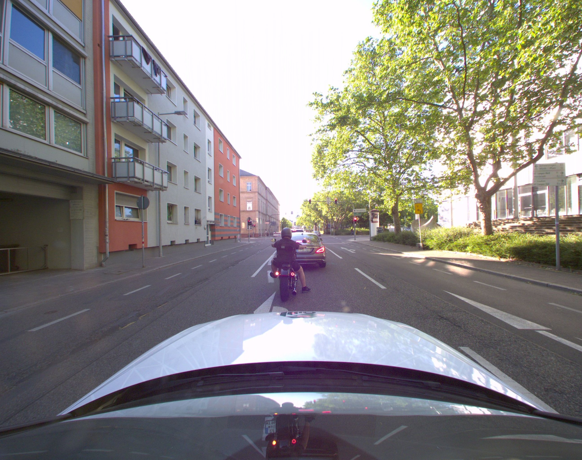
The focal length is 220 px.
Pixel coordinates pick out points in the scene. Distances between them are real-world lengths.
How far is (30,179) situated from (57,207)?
1840 millimetres

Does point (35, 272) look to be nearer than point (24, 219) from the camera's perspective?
Yes

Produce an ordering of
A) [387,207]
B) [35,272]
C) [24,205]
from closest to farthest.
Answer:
[35,272]
[24,205]
[387,207]

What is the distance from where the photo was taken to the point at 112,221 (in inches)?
392

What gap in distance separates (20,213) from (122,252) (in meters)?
3.80

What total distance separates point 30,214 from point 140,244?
4.07 meters

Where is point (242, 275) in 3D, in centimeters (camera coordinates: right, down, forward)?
(-184, 162, 765)

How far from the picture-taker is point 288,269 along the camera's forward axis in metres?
5.08

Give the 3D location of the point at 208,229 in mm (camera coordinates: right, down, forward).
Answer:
(-8635, 125, 21667)

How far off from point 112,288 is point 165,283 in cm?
139

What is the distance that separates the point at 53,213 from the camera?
905cm

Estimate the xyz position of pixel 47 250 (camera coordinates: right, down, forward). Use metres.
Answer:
(-10.30, 0.88, 9.07)

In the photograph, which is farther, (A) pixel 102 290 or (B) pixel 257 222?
(B) pixel 257 222

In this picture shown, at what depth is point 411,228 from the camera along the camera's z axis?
59.3ft

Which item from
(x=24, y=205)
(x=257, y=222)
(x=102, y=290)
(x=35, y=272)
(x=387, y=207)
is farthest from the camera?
(x=257, y=222)

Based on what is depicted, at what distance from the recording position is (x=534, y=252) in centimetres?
825

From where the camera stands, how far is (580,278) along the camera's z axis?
6.08 metres

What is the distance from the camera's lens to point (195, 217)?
18.5m

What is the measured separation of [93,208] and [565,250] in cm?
1783

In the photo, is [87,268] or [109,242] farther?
[109,242]

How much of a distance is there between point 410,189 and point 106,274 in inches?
918

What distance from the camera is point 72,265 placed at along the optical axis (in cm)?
891

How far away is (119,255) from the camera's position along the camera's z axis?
10628mm
